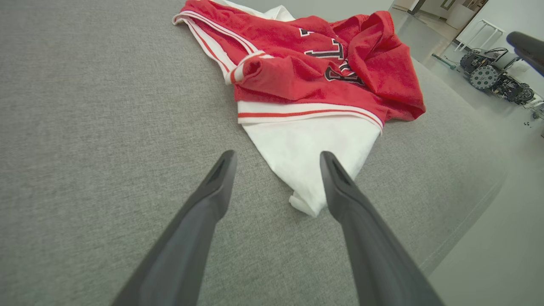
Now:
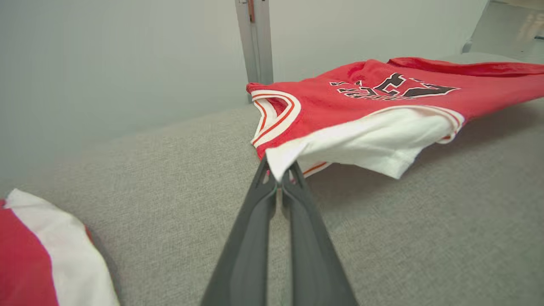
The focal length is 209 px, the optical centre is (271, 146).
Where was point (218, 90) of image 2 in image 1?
out of view
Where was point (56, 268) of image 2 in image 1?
out of view
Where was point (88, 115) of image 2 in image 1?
out of view
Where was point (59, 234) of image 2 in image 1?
out of view
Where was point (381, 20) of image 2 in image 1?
out of view
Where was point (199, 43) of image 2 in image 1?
out of view
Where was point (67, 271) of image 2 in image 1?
out of view
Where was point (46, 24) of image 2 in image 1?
out of view
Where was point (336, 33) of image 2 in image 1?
out of view
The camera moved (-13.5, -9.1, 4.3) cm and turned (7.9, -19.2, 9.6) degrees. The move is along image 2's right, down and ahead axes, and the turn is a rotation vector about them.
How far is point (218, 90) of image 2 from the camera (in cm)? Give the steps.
Match in image 1: out of view, so can't triangulate
Depth by eye ≈ 62.0 cm
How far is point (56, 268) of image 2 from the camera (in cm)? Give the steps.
Match in image 1: out of view, so can't triangulate
Depth by eye ≈ 14.1 cm
